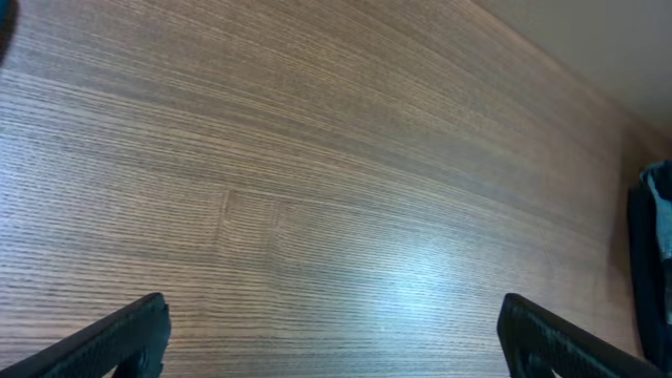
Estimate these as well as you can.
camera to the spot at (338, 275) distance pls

about 26 centimeters

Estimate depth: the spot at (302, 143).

about 26 centimeters

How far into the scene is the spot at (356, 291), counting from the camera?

about 27 centimeters

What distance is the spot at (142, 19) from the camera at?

about 22 centimeters

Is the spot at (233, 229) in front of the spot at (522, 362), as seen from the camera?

no

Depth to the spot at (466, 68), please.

about 37 centimeters

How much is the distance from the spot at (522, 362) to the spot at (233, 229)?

about 18 centimeters

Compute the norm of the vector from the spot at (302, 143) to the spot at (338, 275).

about 10 centimeters

